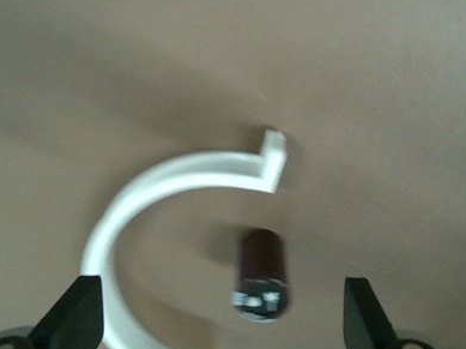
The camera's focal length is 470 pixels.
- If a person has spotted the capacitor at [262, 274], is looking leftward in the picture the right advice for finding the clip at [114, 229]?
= yes
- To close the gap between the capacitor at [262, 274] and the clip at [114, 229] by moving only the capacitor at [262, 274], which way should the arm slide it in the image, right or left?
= left
